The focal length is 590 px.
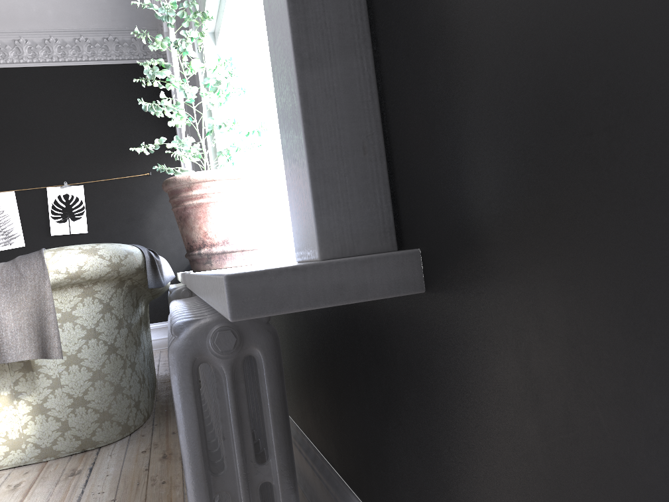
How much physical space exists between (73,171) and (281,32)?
22.2 feet

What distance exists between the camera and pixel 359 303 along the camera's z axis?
47.7 inches

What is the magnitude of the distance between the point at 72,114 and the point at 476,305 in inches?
288

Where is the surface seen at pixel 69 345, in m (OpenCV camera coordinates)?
(-1.44, 0.51, 3.20)

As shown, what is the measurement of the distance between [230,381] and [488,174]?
82cm

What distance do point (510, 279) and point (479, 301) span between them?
0.27ft

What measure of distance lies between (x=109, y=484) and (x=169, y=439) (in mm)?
597

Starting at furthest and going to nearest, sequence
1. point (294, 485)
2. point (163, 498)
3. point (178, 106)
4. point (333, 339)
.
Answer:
point (163, 498) > point (178, 106) > point (333, 339) > point (294, 485)

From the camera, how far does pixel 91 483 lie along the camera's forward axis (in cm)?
271

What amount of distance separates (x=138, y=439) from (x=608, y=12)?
3.41 meters

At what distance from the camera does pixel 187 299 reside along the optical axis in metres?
2.14

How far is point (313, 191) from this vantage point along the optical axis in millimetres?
927

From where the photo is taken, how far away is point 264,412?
1.32m

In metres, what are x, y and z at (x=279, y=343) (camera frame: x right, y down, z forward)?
(-0.13, 0.21, 1.34)

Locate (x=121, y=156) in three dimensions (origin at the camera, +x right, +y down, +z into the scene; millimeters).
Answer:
(-2597, -1145, 7174)

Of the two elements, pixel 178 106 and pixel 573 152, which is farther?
pixel 178 106

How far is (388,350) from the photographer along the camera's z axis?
1.08 meters

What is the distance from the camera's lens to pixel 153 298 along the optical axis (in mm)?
4206

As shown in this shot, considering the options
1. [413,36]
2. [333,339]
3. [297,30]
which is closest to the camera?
[413,36]

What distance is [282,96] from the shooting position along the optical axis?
3.40 ft

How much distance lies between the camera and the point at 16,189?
6.85m

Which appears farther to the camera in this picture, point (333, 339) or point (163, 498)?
point (163, 498)

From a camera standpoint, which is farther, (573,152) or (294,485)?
(294,485)
